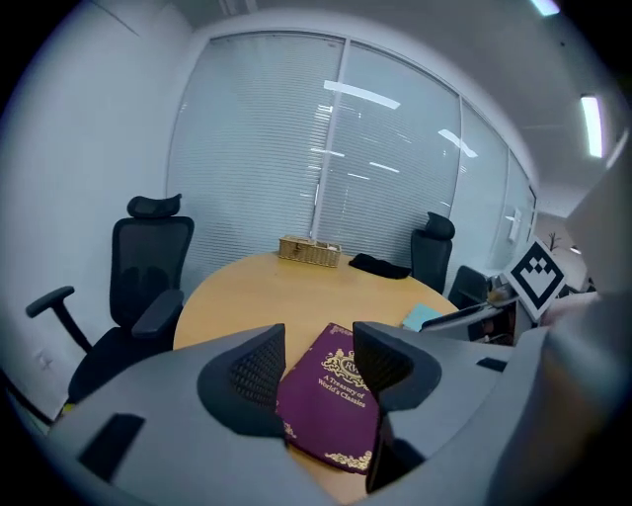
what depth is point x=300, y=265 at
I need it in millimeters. About 669 mm from the camera.
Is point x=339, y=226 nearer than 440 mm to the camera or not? Nope
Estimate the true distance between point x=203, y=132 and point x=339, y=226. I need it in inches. The distance is about 41.3 in.
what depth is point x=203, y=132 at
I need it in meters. I'd say 0.636 m.
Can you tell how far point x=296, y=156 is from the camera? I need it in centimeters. Roughly 76.3 cm from the viewpoint.
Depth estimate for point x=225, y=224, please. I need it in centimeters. I'd estimate 84.1 cm.
